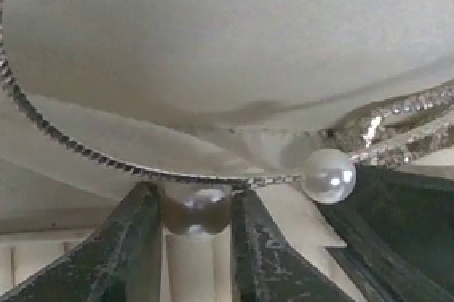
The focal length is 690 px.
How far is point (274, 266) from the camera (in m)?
0.099
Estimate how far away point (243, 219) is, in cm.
12.0
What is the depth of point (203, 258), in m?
0.190
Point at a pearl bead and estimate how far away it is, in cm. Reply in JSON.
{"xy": [330, 170], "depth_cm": 17.1}
